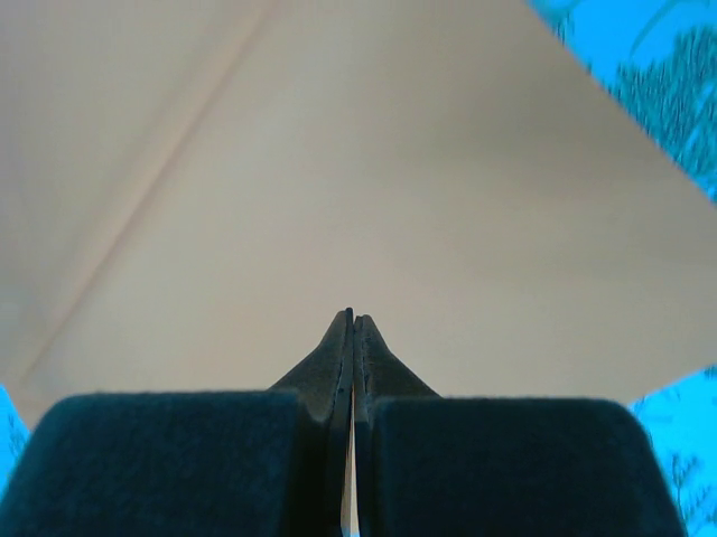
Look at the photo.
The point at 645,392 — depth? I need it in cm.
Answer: 19.2 cm
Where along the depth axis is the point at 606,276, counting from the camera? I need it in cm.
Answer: 18.9 cm
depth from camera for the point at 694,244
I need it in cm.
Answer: 17.3 cm
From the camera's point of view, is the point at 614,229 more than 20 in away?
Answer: no
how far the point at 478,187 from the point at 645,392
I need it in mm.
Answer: 117 mm
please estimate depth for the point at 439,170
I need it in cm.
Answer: 21.2 cm
